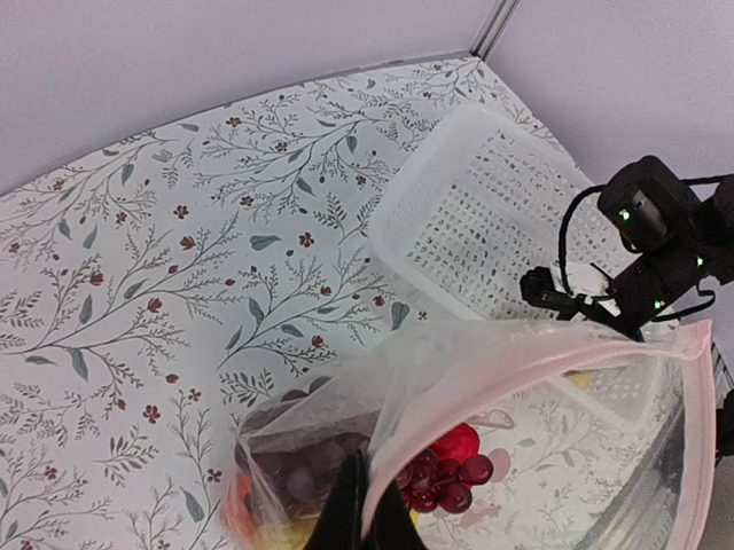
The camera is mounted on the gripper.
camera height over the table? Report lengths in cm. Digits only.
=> 36.5
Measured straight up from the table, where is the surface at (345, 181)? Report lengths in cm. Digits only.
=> 0.0
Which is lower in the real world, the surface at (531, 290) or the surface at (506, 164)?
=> surface at (506, 164)
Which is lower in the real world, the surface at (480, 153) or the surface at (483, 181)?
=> surface at (483, 181)
